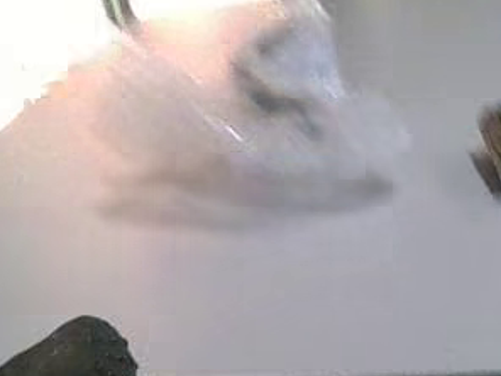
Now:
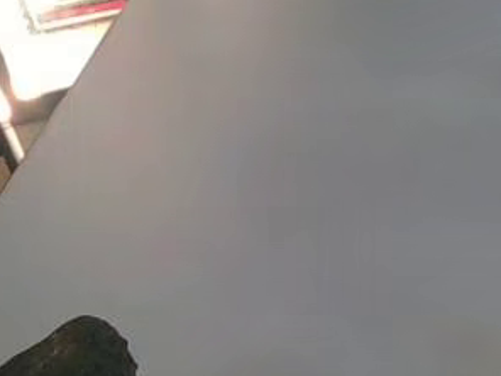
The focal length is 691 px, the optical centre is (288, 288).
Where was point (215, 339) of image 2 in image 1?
out of view
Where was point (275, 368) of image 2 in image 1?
out of view
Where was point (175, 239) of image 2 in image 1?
out of view
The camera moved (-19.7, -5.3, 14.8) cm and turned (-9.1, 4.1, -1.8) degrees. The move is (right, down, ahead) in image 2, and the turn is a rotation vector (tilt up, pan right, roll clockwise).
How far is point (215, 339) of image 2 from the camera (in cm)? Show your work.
In image 1: out of view, so can't triangulate
Estimated depth ~ 14.8 cm
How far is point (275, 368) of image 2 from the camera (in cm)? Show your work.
In image 1: out of view, so can't triangulate
Estimated depth ~ 14.0 cm
